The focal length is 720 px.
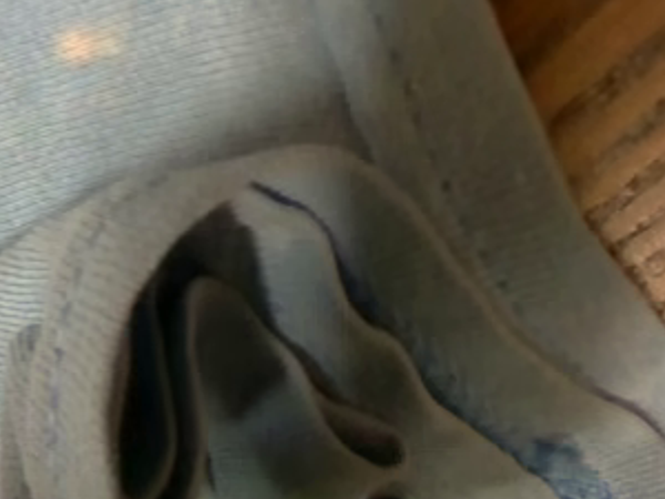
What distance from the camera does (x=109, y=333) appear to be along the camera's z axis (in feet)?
0.239

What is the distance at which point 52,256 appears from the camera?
7.7cm

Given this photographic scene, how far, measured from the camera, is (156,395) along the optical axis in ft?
0.256

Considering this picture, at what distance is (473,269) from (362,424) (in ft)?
0.073

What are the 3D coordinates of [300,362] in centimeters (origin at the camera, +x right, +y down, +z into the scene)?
(-0.4, 1.3, 8.2)

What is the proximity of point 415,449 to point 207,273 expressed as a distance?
0.105 ft

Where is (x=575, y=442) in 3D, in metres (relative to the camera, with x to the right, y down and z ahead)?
(0.028, 0.022, 0.084)

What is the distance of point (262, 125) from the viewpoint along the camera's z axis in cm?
7.3

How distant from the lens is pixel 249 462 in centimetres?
8.5

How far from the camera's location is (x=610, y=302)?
0.079 meters

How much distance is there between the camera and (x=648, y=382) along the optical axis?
0.269ft

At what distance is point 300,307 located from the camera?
0.260 ft

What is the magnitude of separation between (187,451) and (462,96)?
49 mm

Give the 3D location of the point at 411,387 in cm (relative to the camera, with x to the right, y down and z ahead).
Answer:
(0.9, 1.6, 8.2)

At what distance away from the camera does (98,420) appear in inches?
2.90

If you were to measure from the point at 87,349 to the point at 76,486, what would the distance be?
0.60 inches
